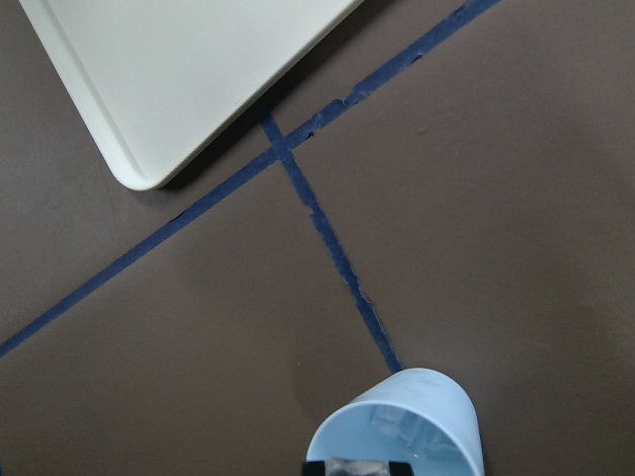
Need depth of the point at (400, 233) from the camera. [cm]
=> Maybe 27.3 cm.
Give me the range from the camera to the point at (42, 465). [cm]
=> The depth is 40.5 cm.
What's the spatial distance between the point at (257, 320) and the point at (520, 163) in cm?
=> About 18.7 cm apart.
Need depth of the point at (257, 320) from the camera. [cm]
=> Roughly 31.3 cm from the viewpoint.
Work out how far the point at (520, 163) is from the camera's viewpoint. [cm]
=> It's roughly 24.7 cm from the lens.
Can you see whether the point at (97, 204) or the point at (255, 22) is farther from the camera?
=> My answer is the point at (97, 204).
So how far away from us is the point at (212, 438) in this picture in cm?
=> Roughly 33.2 cm from the viewpoint.
